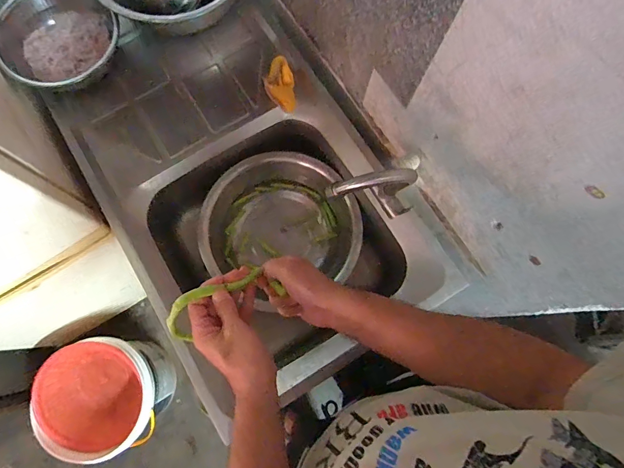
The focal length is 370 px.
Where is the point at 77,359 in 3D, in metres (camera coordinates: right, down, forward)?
(-0.726, 0.389, 1.095)

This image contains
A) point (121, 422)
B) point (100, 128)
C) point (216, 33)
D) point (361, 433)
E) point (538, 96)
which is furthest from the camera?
point (121, 422)

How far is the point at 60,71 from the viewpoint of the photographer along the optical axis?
2.407 ft

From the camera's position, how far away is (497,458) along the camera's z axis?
0.818ft

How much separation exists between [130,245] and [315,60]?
546 millimetres

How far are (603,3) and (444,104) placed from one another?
22.8cm

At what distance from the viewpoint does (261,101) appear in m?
0.771

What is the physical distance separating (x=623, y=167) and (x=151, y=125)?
743mm

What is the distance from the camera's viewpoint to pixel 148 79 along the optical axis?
0.769 metres

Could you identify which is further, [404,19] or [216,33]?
[216,33]

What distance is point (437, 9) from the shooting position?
46.3cm

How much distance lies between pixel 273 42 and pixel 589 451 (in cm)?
83.5

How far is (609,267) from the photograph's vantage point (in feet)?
1.485

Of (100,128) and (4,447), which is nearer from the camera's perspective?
(100,128)

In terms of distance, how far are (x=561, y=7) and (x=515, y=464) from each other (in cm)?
36.8

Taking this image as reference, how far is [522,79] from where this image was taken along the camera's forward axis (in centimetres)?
41.6

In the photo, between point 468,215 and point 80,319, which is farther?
point 80,319

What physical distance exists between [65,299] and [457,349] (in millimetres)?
1146

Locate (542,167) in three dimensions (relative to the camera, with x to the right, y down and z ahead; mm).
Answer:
(265, -77, 454)

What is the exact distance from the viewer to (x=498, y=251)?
61.6 centimetres

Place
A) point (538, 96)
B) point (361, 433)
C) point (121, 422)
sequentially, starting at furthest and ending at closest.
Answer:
point (121, 422)
point (538, 96)
point (361, 433)

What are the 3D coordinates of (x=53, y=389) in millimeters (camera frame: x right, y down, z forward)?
(-764, 459, 1041)

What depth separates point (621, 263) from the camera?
0.435 meters
